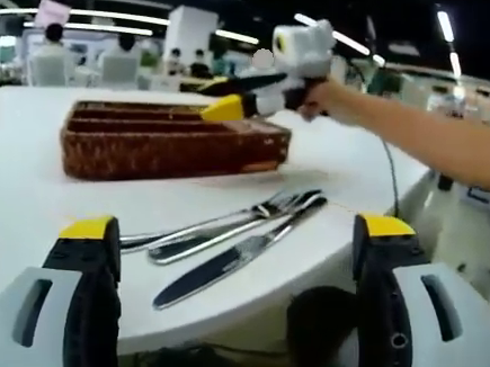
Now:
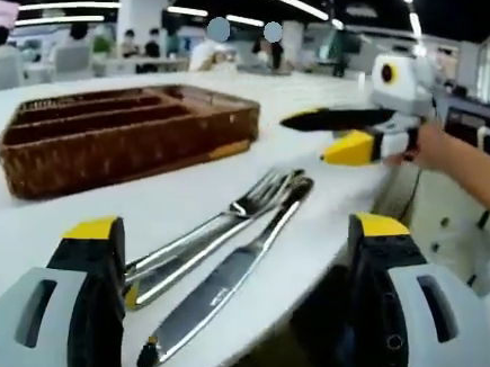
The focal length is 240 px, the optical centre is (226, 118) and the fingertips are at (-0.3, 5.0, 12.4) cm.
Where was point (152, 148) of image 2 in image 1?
[195, 155]
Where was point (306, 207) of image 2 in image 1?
[318, 217]
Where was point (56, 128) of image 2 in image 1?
[114, 126]
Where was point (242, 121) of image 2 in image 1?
[274, 144]
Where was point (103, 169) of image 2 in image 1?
[151, 165]
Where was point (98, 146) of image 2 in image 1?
[150, 146]
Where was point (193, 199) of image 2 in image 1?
[222, 198]
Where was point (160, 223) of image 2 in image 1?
[192, 212]
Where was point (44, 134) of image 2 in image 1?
[101, 130]
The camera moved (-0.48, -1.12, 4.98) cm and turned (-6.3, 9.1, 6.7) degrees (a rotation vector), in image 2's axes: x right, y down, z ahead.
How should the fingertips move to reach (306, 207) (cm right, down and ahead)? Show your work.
Match in image 1: (318, 217)
Lens distortion: too large to triangulate
Estimated depth ≈ 19.6 cm
Right of the camera ≈ 7.2 cm
Down from the camera ≈ 8.0 cm
Offset = (right, down, depth) − fingertips = (7.2, 8.0, 19.6) − (-0.3, 5.0, 12.4) = (7.5, 3.0, 7.2) cm
Would closing now pinch that exact spot? no
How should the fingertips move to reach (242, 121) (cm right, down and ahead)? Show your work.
Match in image 1: (274, 144)
Lens distortion: small
With the camera's turn undone = (274, 144) rotated by (6.3, -9.1, -6.7) degrees = (236, 114)
Shift in y = 114 − 121 = -7 px, too small to triangulate
Estimated depth ≈ 33.1 cm
Right of the camera = (x − centre x) × depth / focal length = (242 − 226) × 33.1 / 240 = 2.2 cm
Down from the camera = (y − centre y) × depth / focal length = (121 − 118) × 33.1 / 240 = 0.4 cm
Offset = (right, down, depth) − fingertips = (2.2, 0.4, 33.1) − (-0.3, 5.0, 12.4) = (2.5, -4.6, 20.7) cm
Would closing now pinch that exact spot? no
